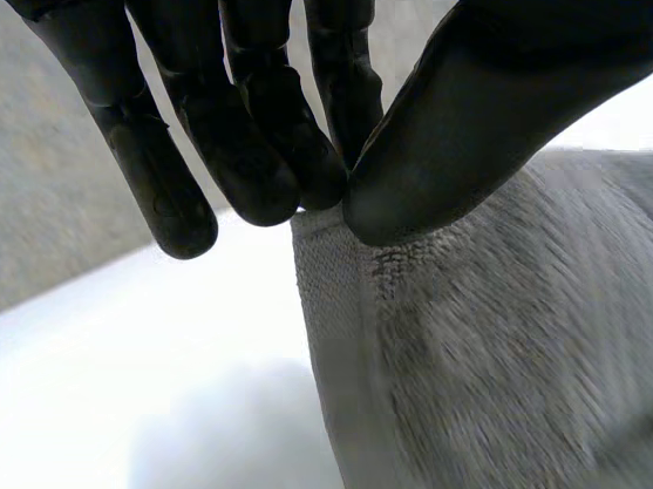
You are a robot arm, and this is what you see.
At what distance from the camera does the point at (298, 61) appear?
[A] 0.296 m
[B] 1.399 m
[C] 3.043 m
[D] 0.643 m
D
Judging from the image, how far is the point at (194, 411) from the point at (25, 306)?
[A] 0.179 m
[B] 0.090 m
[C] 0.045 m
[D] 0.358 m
D
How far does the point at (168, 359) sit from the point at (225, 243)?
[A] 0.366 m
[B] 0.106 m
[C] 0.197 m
C
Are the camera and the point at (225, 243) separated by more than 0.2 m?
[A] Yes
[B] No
A
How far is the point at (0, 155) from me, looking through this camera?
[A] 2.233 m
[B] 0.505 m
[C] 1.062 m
B
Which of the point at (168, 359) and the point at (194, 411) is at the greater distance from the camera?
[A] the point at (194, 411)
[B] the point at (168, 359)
B
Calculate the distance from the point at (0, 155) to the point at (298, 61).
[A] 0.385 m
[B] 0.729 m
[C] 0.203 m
A
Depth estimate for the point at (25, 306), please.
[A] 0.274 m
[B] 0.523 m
B
